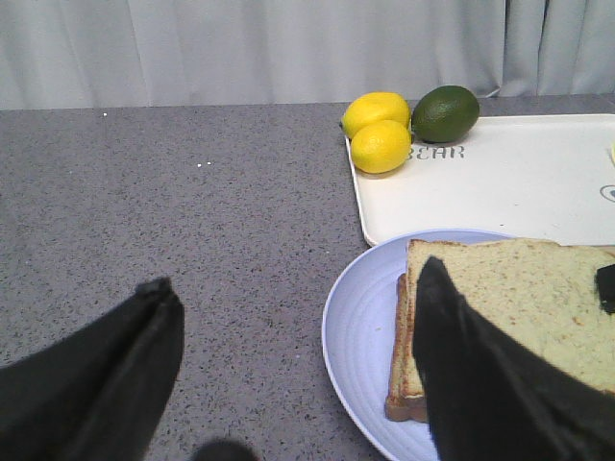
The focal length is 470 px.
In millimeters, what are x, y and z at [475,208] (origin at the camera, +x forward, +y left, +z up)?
(478, -169, 0)

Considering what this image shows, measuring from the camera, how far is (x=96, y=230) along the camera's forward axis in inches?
18.36

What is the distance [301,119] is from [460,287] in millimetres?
401

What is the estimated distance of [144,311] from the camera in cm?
9.0

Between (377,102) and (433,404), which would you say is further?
(377,102)

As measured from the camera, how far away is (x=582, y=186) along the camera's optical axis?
1.664ft

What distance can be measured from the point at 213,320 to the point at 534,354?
12.38 inches

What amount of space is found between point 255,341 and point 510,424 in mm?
291

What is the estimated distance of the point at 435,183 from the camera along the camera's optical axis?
1.702 ft

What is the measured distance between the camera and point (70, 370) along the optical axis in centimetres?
7.1

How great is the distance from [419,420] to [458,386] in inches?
8.85

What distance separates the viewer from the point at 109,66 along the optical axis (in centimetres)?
67.4

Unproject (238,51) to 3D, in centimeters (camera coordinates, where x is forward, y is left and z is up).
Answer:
(66.5, 9.8, 22.2)

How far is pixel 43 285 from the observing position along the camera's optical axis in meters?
0.405

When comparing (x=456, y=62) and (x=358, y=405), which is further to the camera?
(x=456, y=62)

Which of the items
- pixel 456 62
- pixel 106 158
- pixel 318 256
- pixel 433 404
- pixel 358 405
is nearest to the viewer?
pixel 433 404

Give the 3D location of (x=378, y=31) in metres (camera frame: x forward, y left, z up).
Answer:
(0.658, -0.097, 0.247)

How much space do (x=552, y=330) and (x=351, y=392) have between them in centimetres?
12.9

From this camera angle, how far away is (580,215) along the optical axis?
1.527ft

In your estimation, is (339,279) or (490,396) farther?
(339,279)

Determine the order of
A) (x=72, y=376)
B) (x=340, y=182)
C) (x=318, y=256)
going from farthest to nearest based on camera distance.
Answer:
(x=340, y=182), (x=318, y=256), (x=72, y=376)

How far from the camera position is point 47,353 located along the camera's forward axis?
7.4 cm
